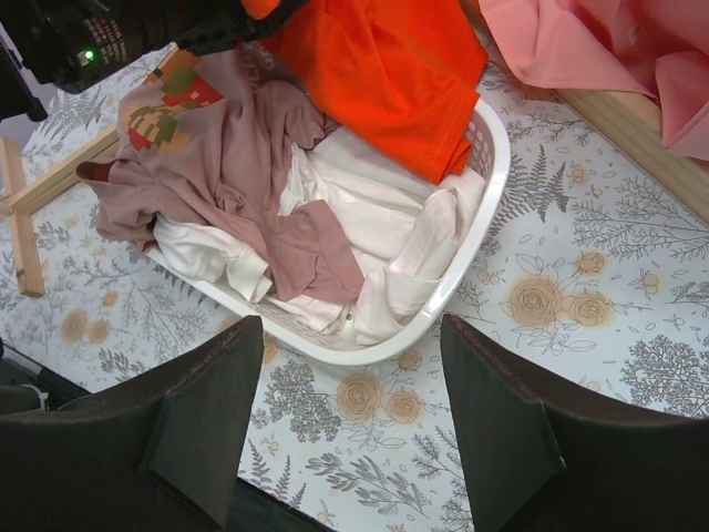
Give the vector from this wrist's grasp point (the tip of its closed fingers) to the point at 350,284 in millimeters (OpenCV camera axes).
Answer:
(-2, -7, 242)

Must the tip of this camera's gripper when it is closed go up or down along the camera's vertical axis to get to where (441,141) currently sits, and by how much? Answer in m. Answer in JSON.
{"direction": "up", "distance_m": 0.121}

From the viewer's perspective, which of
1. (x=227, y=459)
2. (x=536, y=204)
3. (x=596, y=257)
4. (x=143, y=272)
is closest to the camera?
(x=227, y=459)

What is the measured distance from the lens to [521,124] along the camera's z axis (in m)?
0.414

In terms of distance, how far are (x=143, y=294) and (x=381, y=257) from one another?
0.928 feet

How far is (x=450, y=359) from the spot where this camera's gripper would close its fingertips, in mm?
35

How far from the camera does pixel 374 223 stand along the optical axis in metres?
0.392

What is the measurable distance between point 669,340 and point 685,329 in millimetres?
14

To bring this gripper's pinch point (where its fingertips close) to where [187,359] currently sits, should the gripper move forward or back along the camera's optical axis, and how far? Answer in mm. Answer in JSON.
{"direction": "back", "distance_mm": 49}

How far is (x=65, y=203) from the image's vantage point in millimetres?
574

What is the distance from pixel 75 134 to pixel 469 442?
0.699 m

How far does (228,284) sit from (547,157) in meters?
0.307

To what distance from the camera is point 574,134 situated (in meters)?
0.396

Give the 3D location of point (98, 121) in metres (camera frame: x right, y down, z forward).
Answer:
(-0.361, -0.210, 0.606)

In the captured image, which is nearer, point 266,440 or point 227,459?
point 227,459

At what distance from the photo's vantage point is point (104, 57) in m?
0.244

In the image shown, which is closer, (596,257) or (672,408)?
(672,408)

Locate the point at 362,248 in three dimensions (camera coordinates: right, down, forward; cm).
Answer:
(0.7, -2.0, 39.7)

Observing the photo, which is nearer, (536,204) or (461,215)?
(461,215)

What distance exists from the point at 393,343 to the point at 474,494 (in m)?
0.193

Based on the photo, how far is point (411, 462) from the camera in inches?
14.04

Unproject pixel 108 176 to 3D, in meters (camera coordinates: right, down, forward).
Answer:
(-0.229, -0.087, 0.401)

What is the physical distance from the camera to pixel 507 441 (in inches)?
3.31

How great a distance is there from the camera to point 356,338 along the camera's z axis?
0.379 metres

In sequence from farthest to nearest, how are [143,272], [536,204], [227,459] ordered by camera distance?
[143,272] → [536,204] → [227,459]

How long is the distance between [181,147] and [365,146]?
161 millimetres

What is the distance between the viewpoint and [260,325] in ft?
0.476
